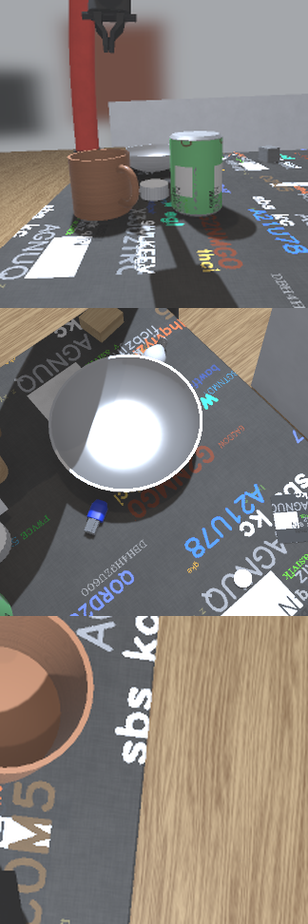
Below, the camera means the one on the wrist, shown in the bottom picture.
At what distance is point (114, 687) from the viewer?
0.43 metres

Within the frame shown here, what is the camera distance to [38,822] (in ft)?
1.34

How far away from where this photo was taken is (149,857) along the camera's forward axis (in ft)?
3.70

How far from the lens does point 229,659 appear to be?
1199 mm

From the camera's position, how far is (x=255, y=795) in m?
1.19

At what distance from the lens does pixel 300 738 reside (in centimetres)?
122.4
